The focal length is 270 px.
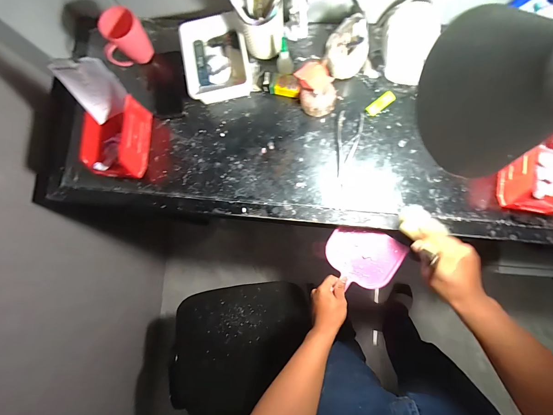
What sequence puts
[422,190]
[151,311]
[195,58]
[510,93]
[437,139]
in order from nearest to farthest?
[510,93] < [437,139] < [422,190] < [195,58] < [151,311]

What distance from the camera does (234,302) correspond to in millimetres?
888

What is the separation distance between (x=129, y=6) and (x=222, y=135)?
41.3 centimetres

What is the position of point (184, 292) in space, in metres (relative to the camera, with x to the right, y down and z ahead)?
(-0.439, 0.408, 1.293)

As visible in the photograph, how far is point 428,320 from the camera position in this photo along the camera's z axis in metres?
1.055

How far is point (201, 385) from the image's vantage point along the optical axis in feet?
2.865

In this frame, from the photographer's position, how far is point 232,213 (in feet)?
2.056

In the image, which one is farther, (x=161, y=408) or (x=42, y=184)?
(x=161, y=408)

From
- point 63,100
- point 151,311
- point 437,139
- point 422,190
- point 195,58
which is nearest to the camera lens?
point 437,139

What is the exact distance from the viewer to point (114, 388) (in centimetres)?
106.5

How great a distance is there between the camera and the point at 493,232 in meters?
0.557

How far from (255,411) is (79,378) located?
0.917 m

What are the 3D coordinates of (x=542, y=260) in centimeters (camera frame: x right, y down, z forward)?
(68.5, 13.6, 66.6)

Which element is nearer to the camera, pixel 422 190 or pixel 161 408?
pixel 422 190

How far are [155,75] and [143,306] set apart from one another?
37.55 inches

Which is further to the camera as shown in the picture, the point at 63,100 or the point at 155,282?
the point at 155,282

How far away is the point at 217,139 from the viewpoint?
652 mm

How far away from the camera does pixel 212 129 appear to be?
658 millimetres

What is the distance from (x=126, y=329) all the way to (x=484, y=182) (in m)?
1.332

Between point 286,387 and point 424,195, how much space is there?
468 mm

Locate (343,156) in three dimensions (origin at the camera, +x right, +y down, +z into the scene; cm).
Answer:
(15.4, -11.4, 61.1)

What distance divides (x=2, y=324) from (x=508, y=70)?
1077 mm

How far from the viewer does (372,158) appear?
0.612 meters
